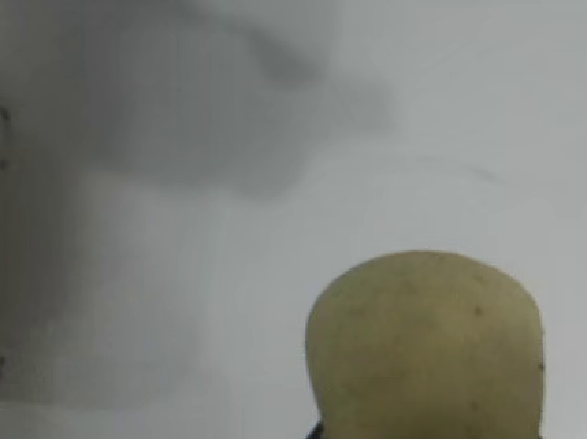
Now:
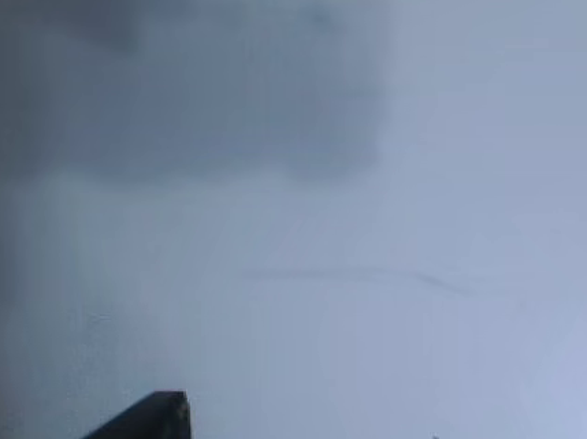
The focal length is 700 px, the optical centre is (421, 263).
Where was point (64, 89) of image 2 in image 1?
out of view
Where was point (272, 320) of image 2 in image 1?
[339, 186]
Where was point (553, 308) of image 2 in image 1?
[579, 195]
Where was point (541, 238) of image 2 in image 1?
[573, 134]
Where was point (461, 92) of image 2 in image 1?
[514, 7]
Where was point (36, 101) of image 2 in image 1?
out of view
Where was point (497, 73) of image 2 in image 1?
out of view
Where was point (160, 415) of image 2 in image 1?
on the gripper
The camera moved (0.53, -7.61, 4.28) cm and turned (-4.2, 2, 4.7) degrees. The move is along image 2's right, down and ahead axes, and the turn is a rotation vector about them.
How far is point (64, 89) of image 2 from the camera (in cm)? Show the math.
In image 1: out of view, so can't triangulate
Depth by eye ~ 26.2 cm
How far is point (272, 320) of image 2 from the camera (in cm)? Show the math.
In image 1: (339, 186)
Lens distortion: small
Corrected for the turn = (339, 186) rotated by (4.2, -2, -4.7) degrees = (305, 141)
Parallax in y = 141 - 320 = -179 px
Pixels from centre = 141 - 263 = -122 px
Depth = (focal length * move down - pixels from centre * move ahead) / parallax = (700 * (-7.61) - (-122) * 4.28) / (-179) = (-5327 - (-522.16)) / (-179) = -4804.84 / (-179) = 26.8 cm
